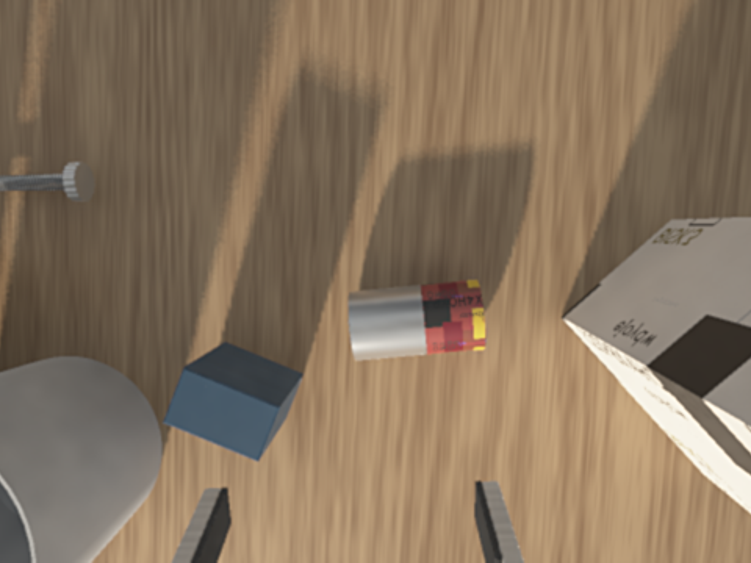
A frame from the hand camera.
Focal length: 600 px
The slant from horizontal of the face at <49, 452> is 89 deg.
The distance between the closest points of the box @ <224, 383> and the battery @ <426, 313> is 3 centimeters.
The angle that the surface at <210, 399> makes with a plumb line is 90 deg.
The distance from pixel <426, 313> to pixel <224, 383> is 9 centimeters.
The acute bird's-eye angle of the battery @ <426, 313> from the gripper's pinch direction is 4 deg.
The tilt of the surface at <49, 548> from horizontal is 90 deg.
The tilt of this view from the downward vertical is 6 deg.
